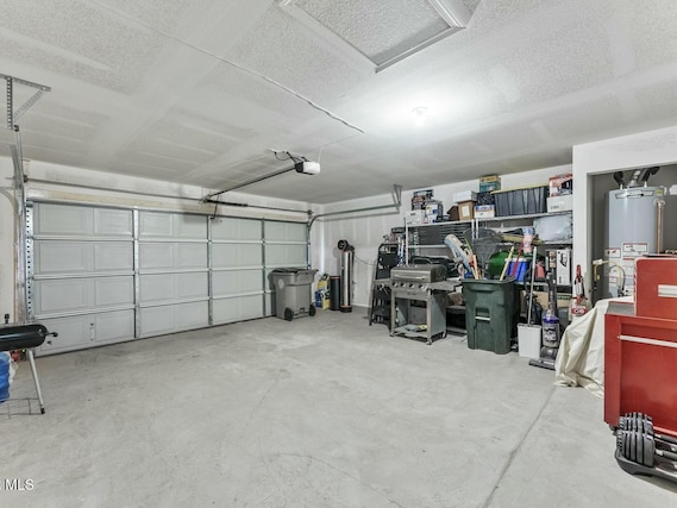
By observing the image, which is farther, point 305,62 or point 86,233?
point 86,233

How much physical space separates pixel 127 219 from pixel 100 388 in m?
2.79

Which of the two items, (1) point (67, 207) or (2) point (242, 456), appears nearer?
(2) point (242, 456)

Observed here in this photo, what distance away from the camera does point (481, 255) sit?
4.90m

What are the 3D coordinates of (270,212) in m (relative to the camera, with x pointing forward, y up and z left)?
(6.85, 0.90, 1.47)

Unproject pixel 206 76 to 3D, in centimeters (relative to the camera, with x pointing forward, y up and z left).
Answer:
(221, 124, 93)

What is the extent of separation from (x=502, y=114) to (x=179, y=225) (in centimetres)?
503

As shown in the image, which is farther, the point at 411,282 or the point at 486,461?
the point at 411,282

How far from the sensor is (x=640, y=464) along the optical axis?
1881 millimetres

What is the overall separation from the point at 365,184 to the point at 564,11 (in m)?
4.32

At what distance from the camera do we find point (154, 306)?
204 inches

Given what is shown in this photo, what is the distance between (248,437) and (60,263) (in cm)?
398

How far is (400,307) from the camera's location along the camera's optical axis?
563 centimetres

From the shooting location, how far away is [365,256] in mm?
7206

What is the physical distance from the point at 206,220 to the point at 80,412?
3770 millimetres

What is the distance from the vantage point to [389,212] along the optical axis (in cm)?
677

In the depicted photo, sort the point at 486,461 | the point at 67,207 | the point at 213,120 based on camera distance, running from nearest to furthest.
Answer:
the point at 486,461 < the point at 213,120 < the point at 67,207

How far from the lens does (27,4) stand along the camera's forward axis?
60.4 inches

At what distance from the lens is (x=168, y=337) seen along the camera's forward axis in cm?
513

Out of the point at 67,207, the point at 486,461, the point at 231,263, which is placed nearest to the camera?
the point at 486,461

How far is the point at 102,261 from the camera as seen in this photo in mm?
4680

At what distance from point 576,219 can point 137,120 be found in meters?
4.86

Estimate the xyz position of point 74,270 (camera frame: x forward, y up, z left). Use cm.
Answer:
(443, -24, 376)
